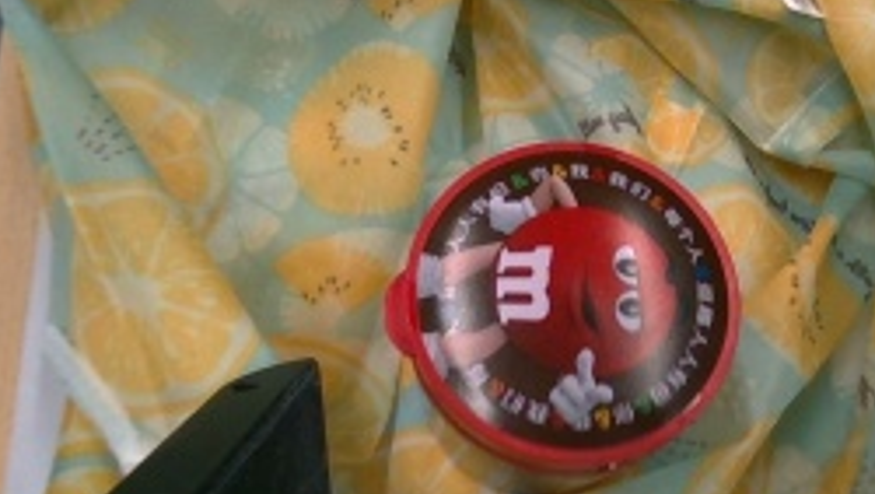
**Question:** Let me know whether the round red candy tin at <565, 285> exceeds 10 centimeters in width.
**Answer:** No.

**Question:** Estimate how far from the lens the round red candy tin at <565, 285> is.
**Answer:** 14.1 centimeters.

